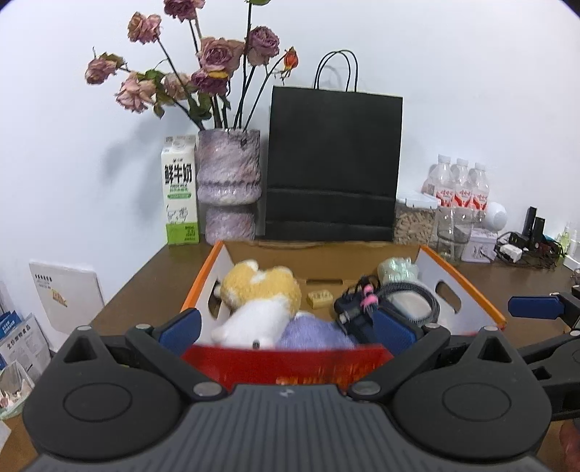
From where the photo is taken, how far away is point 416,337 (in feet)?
0.313

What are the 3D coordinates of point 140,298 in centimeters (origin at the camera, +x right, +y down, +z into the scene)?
(-22.3, 8.5, 36.3)

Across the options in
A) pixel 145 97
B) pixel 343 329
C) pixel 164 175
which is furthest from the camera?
pixel 164 175

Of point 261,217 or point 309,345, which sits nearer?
point 309,345

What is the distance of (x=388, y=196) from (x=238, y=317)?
38.1 cm

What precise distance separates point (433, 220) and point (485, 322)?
1.095 feet

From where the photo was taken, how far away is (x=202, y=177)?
498 mm

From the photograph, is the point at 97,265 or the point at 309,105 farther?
the point at 97,265

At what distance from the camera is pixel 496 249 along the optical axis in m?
0.572

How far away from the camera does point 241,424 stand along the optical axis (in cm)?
4.6

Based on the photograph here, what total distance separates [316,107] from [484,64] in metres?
0.536

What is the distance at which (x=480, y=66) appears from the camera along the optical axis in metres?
0.469

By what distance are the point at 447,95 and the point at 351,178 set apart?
0.369m

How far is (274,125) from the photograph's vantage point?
47.1 centimetres

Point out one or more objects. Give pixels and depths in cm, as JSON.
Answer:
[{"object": "orange-rimmed cardboard box", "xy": [463, 283], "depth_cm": 29.6}, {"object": "yellow-and-white plush dog", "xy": [261, 297], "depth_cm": 27.8}, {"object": "black paper bag", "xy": [334, 163], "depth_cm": 49.2}, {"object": "milk carton", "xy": [179, 189], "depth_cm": 52.6}, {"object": "small yellow block", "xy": [319, 298], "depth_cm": 37.0}]

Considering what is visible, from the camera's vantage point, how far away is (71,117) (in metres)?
0.543

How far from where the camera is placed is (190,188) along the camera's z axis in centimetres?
53.1

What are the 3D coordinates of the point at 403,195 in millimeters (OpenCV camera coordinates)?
(249, -102, 540)
